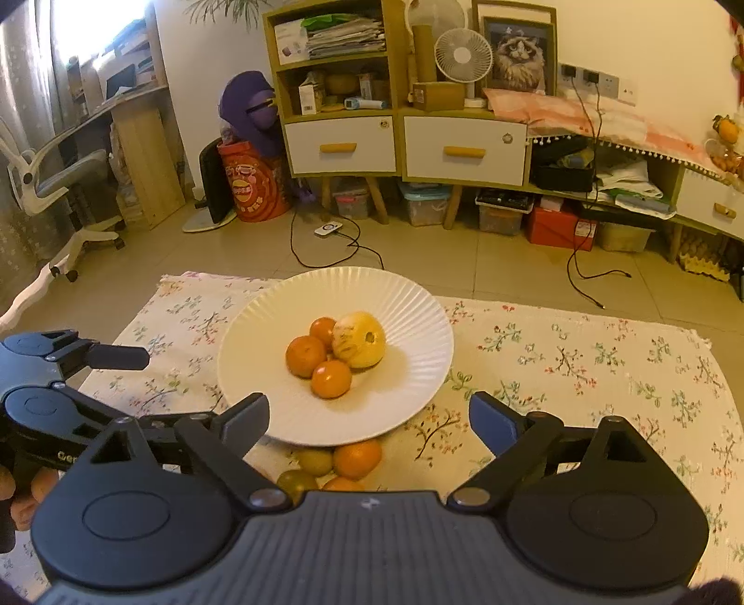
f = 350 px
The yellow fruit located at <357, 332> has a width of 0.047 m.
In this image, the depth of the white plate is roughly 0.282 m.
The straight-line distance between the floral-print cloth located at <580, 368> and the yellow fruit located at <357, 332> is 0.220 m.
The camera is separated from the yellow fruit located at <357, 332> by 0.297 m.
